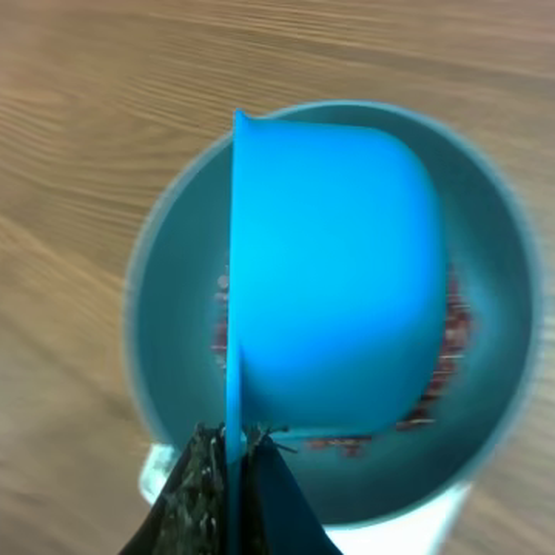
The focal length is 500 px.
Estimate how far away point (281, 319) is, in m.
0.096
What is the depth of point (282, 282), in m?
0.096
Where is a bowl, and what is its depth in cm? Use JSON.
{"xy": [363, 491], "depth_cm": 19.6}
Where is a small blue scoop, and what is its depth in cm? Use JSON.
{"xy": [338, 255], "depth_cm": 9.7}
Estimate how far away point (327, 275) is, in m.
0.096
